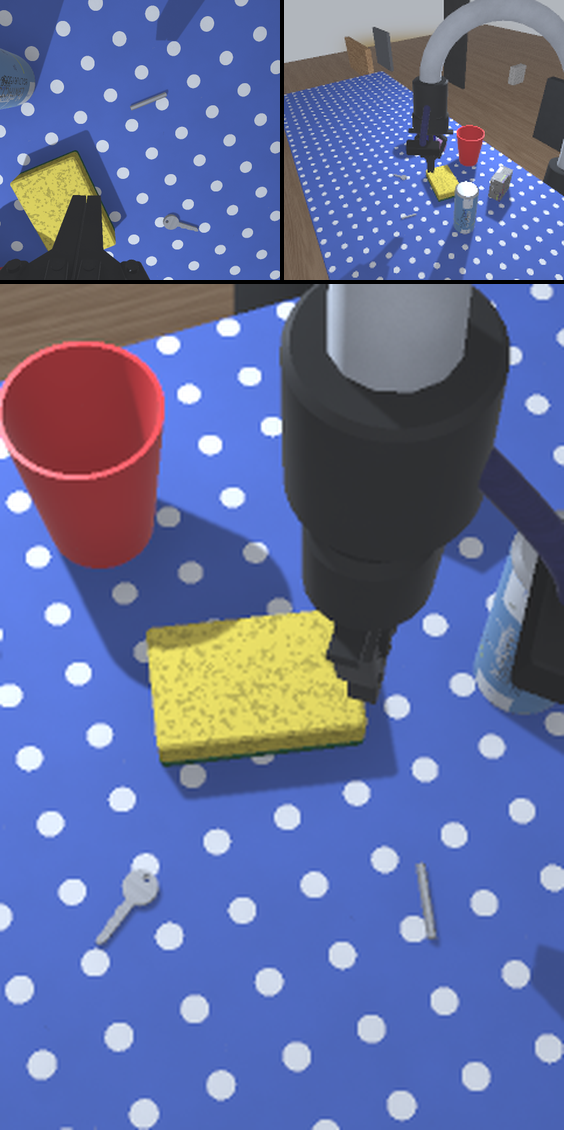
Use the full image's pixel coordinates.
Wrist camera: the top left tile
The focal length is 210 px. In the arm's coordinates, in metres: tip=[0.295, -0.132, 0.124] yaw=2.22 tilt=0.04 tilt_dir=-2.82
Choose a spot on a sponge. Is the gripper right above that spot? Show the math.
Sponge: at (54, 195)
Spot straight below the gripper: (94, 151)
Offset right in the image ≈ -0.039 m
Offset up in the image ≈ -0.040 m
Image right, in the arm's axes = (cos(yaw), sin(yaw)) = (cos(2.22), sin(2.22)) = (-0.605, 0.797)
Image up, in the arm's axes = (-sin(yaw), cos(yaw)) = (-0.797, -0.605)
Move = offset right × image right + offset up × image up = -0.039 × (-0.605, 0.797) + (-0.040) × (-0.797, -0.605) = (0.055, -0.007) m
Target = tip + move = (0.295, -0.132) + (0.055, -0.007) = (0.350, -0.139) m
Distance to move = √(0.055² + (-0.007)²) = 0.055 m
Lined up (within 0.02 m)? 0.055 ≥ 0.02, so no
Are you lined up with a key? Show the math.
Key: at (175, 223)
Spot straight below the gripper: (94, 151)
Offset right in the image ≈ 0.100 m
Offset up in the image ≈ -0.088 m
Image right, in the arm's axes = (cos(yaw), sin(yaw)) = (cos(2.22), sin(2.22)) = (-0.605, 0.797)
Image up, in the arm's axes = (-sin(yaw), cos(yaw)) = (-0.797, -0.605)
Move = offset right × image right + offset up × image up = 0.100 × (-0.605, 0.797) + (-0.088) × (-0.797, -0.605) = (0.010, 0.133) m
Target = tip + move = (0.295, -0.132) + (0.010, 0.133) = (0.305, 0.001) m
Distance to move = √(0.010² + 0.133²) = 0.133 m
Lined up (within 0.02 m)? 0.133 ≥ 0.02, so no
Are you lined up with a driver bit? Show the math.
Driver bit: at (148, 101)
Spot straight below the gripper: (94, 151)
Offset right in the image ≈ 0.057 m
Offset up in the image ≈ 0.057 m
Image right, in the arm's axes = (cos(yaw), sin(yaw)) = (cos(2.22), sin(2.22)) = (-0.605, 0.797)
Image up, in the arm's axes = (-sin(yaw), cos(yaw)) = (-0.797, -0.605)
Move = offset right × image right + offset up × image up = 0.057 × (-0.605, 0.797) + 0.057 × (-0.797, -0.605) = (-0.080, 0.011) m
Target = tip + move = (0.295, -0.132) + (-0.080, 0.011) = (0.215, -0.121) m
Distance to move = √((-0.080)² + 0.011²) = 0.081 m
Lined up (within 0.02 m)? 0.081 ≥ 0.02, so no
